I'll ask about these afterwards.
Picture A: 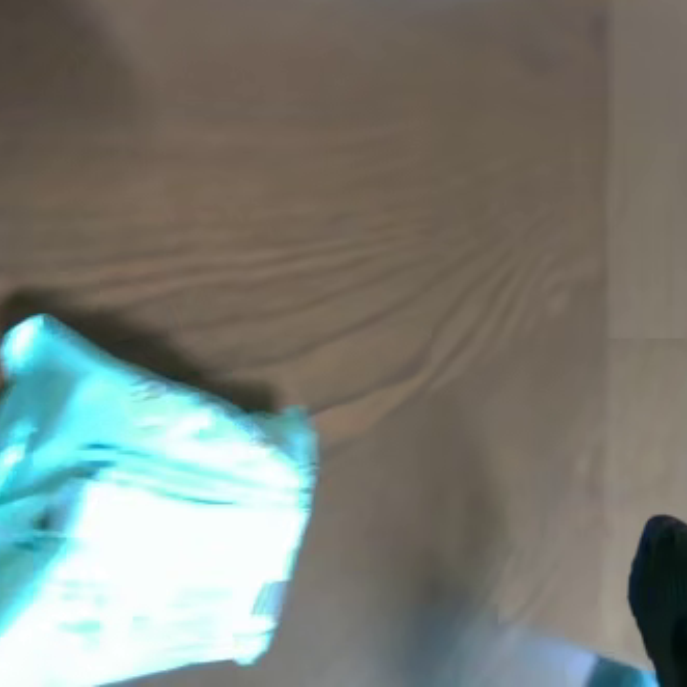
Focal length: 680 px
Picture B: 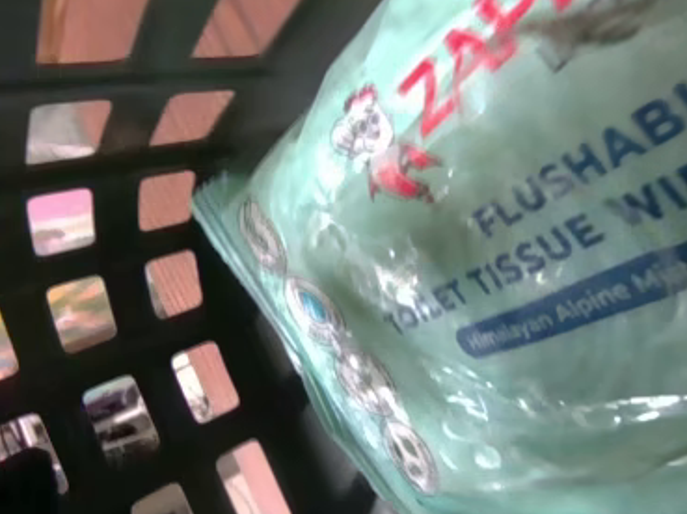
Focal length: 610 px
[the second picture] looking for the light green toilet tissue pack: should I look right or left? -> right
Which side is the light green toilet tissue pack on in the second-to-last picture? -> left
